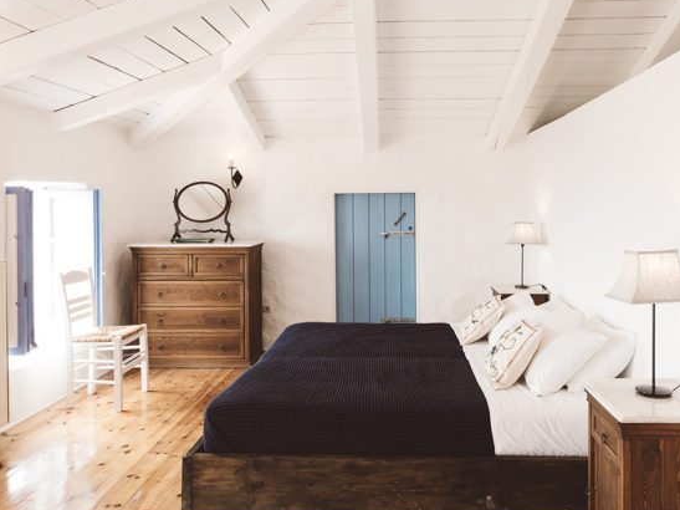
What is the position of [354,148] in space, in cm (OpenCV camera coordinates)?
(14, -97, 580)

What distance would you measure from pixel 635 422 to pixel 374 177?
394 cm

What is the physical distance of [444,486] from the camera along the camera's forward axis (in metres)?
2.86

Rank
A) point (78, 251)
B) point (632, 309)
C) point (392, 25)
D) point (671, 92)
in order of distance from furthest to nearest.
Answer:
point (78, 251) > point (392, 25) > point (632, 309) > point (671, 92)

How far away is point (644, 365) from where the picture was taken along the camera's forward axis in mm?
2929

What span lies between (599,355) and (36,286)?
3744 mm

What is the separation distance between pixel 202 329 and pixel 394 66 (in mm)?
2693

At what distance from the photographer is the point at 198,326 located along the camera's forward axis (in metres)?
5.47

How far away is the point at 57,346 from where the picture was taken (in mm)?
4695

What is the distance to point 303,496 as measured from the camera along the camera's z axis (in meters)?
2.95

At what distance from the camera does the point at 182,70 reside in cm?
410

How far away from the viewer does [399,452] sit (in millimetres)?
2903

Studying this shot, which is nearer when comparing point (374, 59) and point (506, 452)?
point (506, 452)

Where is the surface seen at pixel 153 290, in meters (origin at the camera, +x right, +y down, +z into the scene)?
(-1.53, 0.28, 5.45)

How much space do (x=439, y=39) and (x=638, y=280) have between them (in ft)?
7.14

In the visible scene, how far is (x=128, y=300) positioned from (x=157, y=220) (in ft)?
2.53

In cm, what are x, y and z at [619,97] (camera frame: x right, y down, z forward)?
(143, -81, 318)

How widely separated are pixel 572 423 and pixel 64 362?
11.6 ft

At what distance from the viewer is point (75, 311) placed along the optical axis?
467cm

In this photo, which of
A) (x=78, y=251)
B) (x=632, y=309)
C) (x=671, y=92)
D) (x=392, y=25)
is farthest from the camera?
(x=78, y=251)

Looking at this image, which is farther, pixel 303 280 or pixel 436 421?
pixel 303 280

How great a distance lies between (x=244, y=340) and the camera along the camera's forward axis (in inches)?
215

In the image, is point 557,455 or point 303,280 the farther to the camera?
point 303,280
